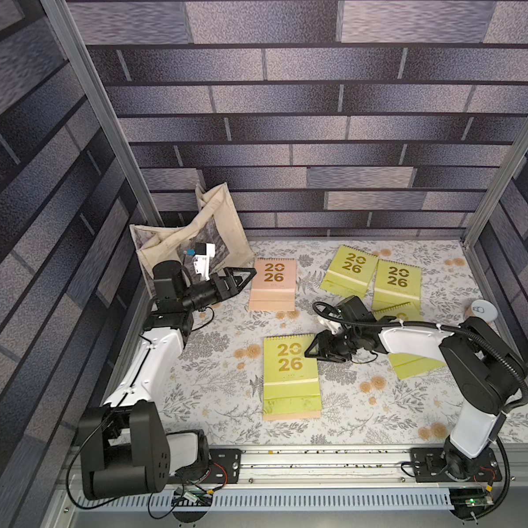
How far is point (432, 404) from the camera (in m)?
0.850
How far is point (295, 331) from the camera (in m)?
0.983
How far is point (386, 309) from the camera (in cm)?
102.1
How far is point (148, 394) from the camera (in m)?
0.452
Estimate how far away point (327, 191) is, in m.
1.127
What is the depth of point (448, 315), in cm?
102.4
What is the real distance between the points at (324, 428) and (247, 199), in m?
0.774
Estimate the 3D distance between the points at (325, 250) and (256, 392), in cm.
56.9
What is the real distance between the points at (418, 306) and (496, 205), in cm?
46.3
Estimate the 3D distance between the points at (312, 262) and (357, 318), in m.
0.445
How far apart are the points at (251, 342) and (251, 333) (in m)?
0.033
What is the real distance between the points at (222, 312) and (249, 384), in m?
0.259
